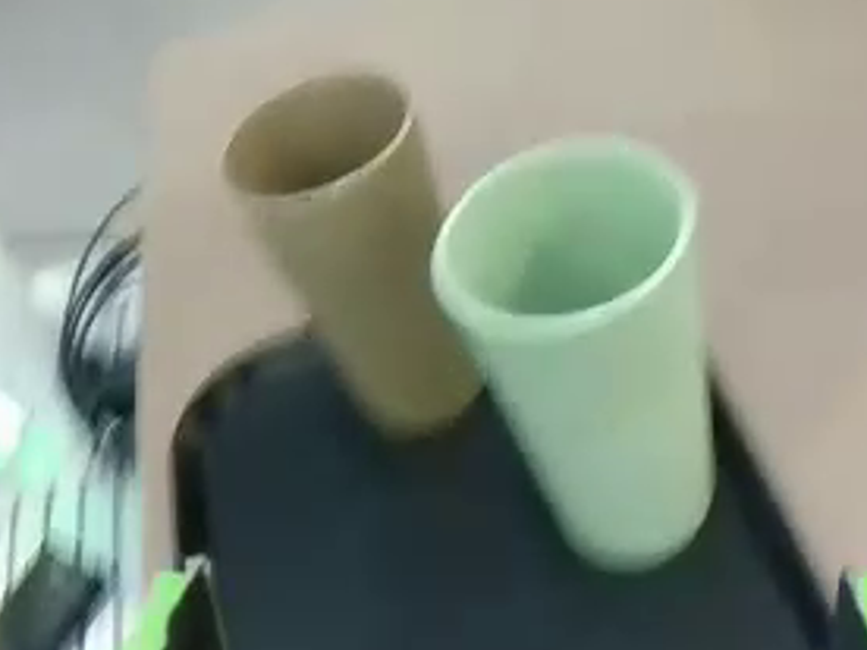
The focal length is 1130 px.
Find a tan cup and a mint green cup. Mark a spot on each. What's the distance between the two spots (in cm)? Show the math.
Tan cup: pixel (359, 202), depth ≈ 42.9 cm
Mint green cup: pixel (570, 252), depth ≈ 41.9 cm
Gap across the image ≈ 8.2 cm
Depth gap = 42.9 - 41.9 = 1.0 cm
Straight-line distance = √(gap across the image² + depth gap²) = √(8.2² + 1.0²) = 8.3 cm
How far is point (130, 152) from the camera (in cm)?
255.8
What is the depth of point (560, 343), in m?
0.35
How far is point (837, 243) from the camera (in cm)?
55.1
